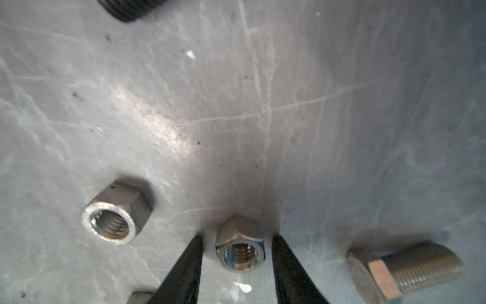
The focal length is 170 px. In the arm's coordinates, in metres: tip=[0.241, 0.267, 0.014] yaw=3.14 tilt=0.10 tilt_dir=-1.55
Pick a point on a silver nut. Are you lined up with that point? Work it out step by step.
Silver nut: pixel (238, 262)
Spot straight below the gripper: (235, 244)
Gap right in the image ≈ 0.002 m
Gap up in the image ≈ -0.003 m
Image right, in the arm's axes = (cos(yaw), sin(yaw)) = (cos(3.14), sin(3.14)) = (-1.000, 0.002)
Image up, in the arm's axes = (-sin(yaw), cos(yaw)) = (-0.002, -1.000)
Move = gap right × image right + gap up × image up = 0.002 × (-1.000, 0.002) + (-0.003) × (-0.002, -1.000) = (-0.002, 0.003) m
New position = tip + move = (0.241, 0.267) + (-0.002, 0.003) = (0.239, 0.270) m
Distance to move = √((-0.002)² + 0.003²) = 0.004 m
Lined up (within 0.02 m)? 0.004 < 0.02, so yes
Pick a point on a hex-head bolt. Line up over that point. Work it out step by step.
Hex-head bolt: pixel (395, 274)
Spot straight below the gripper: (235, 244)
Gap right in the image ≈ 0.081 m
Gap up in the image ≈ -0.007 m
Image right, in the arm's axes = (cos(yaw), sin(yaw)) = (cos(3.14), sin(3.14)) = (-1.000, 0.002)
Image up, in the arm's axes = (-sin(yaw), cos(yaw)) = (-0.002, -1.000)
Move = gap right × image right + gap up × image up = 0.081 × (-1.000, 0.002) + (-0.007) × (-0.002, -1.000) = (-0.081, 0.007) m
New position = tip + move = (0.241, 0.267) + (-0.081, 0.007) = (0.160, 0.274) m
Distance to move = √((-0.081)² + 0.007²) = 0.081 m
Lined up before the move (within 0.02 m)? 0.081 ≥ 0.02, so no
